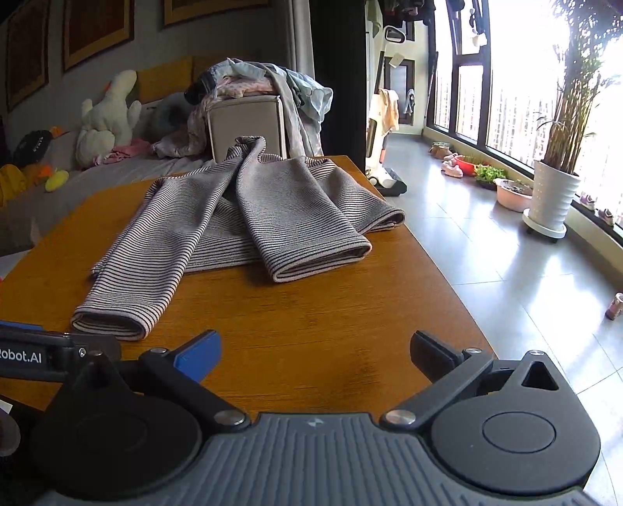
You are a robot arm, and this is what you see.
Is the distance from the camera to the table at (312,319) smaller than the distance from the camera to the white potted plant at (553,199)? yes
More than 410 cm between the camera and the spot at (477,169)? no
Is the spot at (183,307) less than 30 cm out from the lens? yes
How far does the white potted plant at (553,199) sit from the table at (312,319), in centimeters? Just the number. 170.1
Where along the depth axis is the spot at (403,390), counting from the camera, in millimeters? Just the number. 150
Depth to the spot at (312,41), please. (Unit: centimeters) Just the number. 104.6
